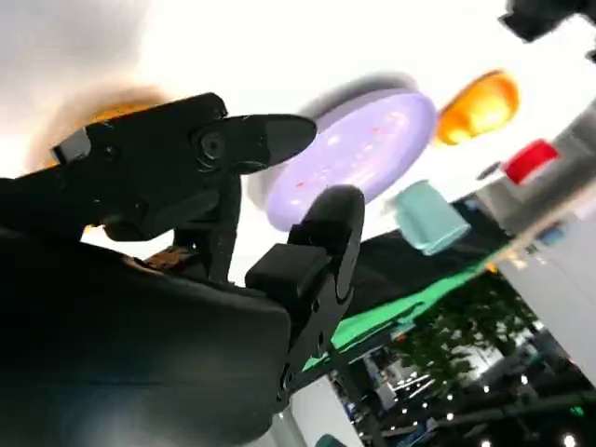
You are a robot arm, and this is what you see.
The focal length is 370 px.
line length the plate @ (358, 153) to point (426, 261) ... 0.8 meters
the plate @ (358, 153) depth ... 0.4 meters
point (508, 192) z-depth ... 2.2 meters
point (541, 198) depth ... 2.1 meters
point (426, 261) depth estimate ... 1.1 meters
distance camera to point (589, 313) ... 2.3 meters
